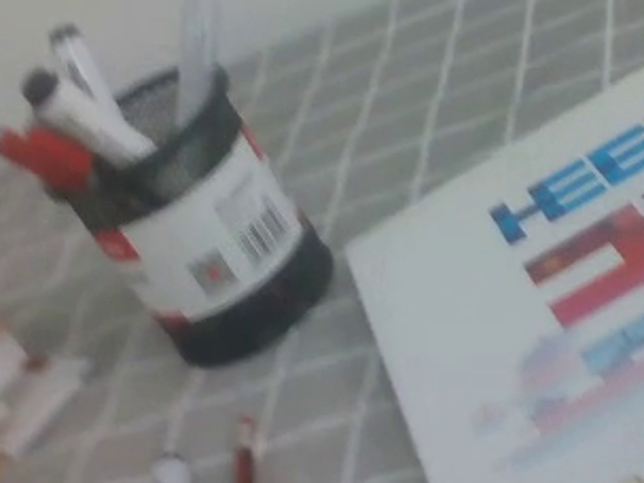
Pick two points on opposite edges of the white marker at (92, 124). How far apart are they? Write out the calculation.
Real span ≈ 5.4 cm
Edges: (23, 82), (144, 156)
Span in the image = √((144 − 23)² + (156 − 82)²) = 142 px
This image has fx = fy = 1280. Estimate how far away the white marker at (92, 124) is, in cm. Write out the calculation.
Distance from the camera = focal length × real span / span in the image = 1280 × 5.4 / 142 = 48.7 cm
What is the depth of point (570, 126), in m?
0.534
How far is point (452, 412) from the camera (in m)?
0.424
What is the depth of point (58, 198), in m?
0.532
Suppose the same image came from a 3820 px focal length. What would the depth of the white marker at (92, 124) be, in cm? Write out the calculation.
Distance from the camera = focal length × real span / span in the image = 3820 × 5.4 / 142 = 145.3 cm
